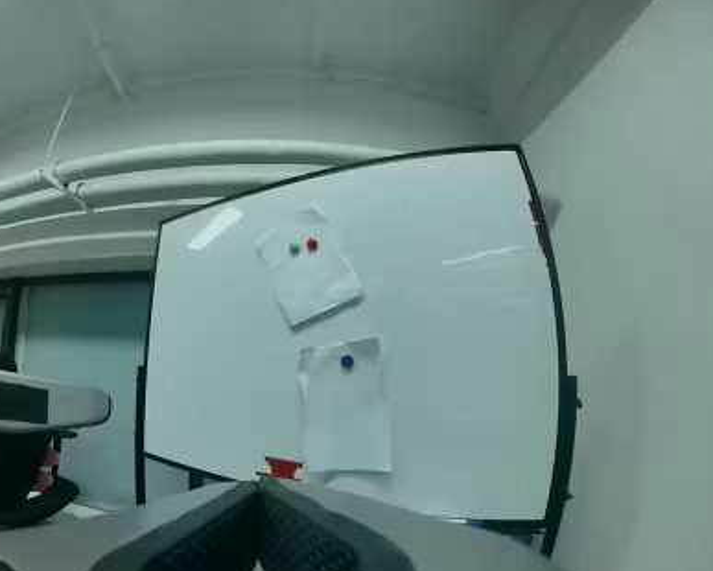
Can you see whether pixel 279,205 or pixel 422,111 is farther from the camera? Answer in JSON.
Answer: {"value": "pixel 422,111"}
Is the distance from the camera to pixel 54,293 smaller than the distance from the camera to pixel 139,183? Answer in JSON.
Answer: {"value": false}
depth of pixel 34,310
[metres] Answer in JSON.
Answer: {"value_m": 1.2}
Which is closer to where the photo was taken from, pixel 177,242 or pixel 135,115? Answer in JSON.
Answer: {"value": "pixel 177,242"}
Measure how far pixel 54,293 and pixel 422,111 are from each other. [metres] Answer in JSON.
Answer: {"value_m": 3.2}
